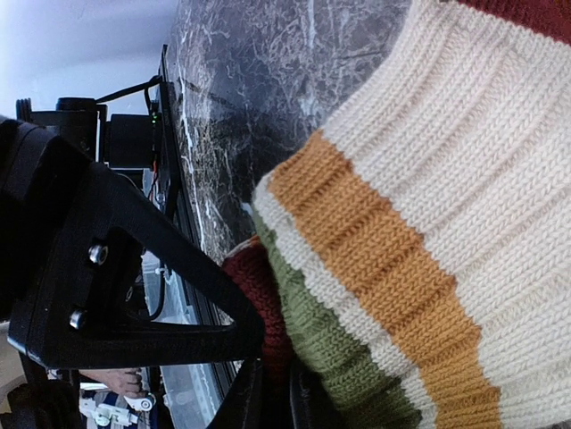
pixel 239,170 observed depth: 143 millimetres
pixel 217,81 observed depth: 173 millimetres
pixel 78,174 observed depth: 75 millimetres
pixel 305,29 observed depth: 92 millimetres
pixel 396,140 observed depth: 57 millimetres
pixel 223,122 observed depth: 162 millimetres
